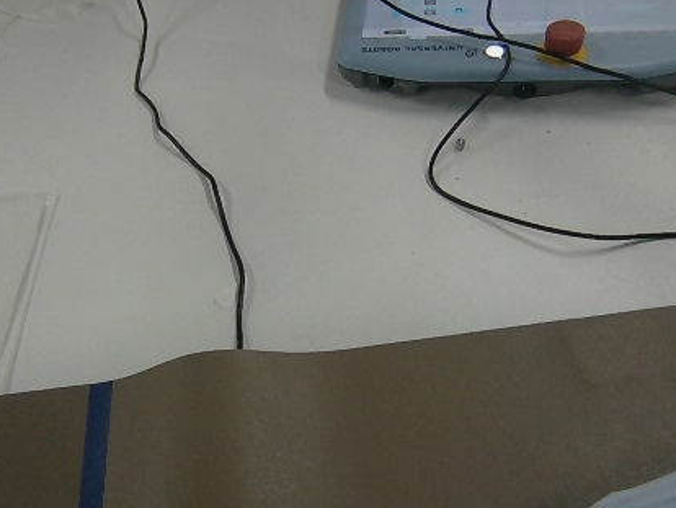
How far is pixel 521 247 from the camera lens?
20.00 inches

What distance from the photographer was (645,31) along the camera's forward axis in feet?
2.015

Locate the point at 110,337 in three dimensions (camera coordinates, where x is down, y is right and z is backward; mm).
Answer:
(52, -143, -469)

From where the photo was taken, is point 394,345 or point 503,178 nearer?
point 394,345

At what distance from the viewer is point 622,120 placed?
0.591m

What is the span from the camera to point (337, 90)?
2.096 ft

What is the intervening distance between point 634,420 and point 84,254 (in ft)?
1.225

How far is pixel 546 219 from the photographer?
525 millimetres

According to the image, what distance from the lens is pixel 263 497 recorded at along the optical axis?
0.281 metres

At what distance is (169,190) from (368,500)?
34.7cm

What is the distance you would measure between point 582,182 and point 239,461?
0.357 m

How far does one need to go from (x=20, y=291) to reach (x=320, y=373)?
0.903 feet

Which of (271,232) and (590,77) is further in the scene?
(590,77)

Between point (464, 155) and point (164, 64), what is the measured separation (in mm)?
286

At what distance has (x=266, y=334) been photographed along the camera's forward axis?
18.37 inches

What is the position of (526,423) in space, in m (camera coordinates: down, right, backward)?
(0.067, 0.074, -0.299)

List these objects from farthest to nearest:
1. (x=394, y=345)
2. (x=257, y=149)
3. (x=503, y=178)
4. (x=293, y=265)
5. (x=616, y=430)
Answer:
(x=257, y=149) > (x=503, y=178) > (x=293, y=265) > (x=394, y=345) > (x=616, y=430)

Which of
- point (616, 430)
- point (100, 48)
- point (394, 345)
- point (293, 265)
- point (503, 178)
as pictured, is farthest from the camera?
point (100, 48)

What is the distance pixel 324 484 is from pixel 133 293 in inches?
10.05

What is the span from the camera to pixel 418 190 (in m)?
0.552

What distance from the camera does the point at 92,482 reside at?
28.8 centimetres

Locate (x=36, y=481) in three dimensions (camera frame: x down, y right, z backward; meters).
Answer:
(0.090, -0.119, -0.289)

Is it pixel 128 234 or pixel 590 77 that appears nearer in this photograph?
pixel 128 234
